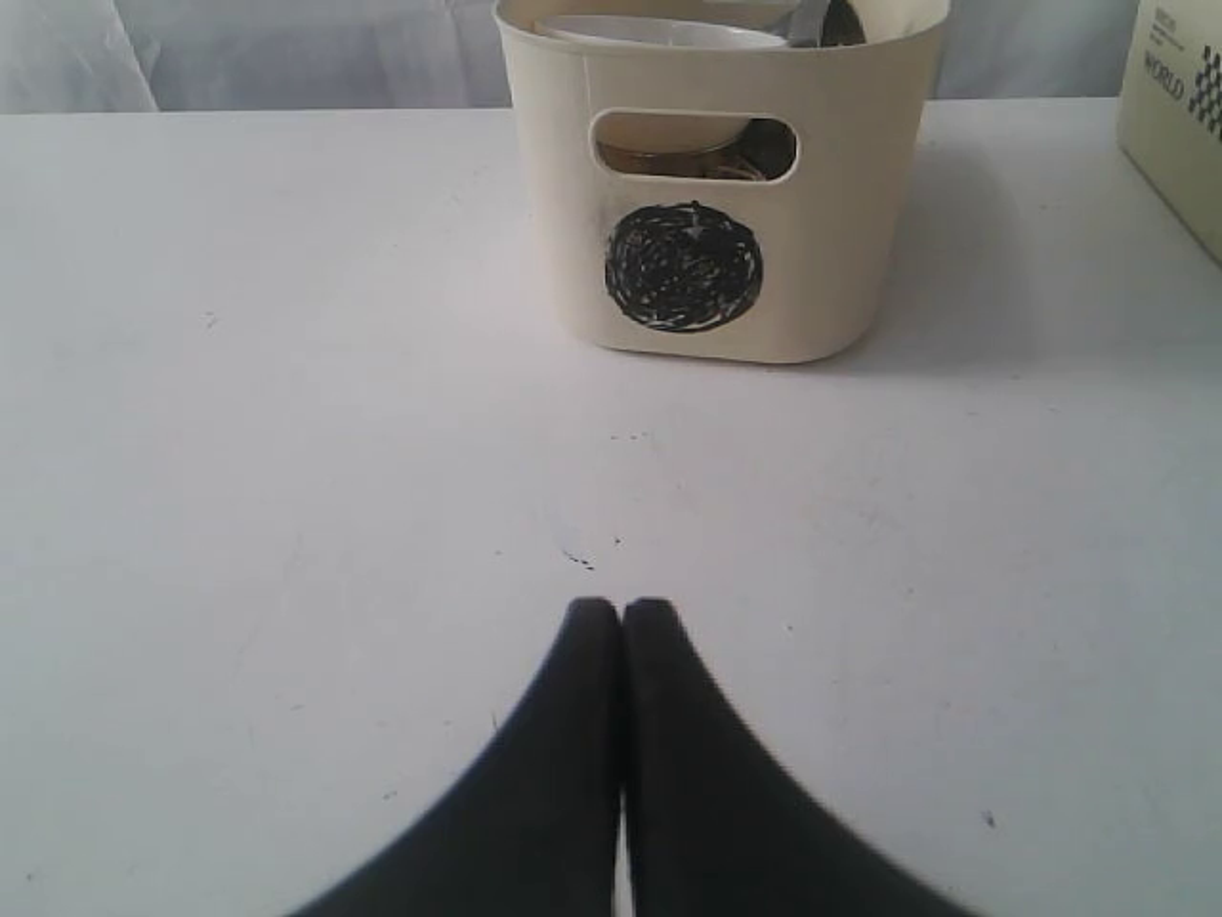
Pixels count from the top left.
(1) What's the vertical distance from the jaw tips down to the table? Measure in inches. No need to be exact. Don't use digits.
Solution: six inches
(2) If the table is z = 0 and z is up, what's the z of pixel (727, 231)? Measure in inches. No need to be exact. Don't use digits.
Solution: three inches
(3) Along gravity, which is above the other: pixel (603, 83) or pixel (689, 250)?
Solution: pixel (603, 83)
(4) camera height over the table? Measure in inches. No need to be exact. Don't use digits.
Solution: ten inches
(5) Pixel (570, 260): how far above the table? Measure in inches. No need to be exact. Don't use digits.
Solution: two inches
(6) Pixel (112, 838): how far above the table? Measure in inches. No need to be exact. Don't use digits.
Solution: zero inches
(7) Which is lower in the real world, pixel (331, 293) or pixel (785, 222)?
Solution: pixel (331, 293)
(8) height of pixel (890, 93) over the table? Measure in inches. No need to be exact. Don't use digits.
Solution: five inches
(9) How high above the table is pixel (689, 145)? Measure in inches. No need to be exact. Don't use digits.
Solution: four inches
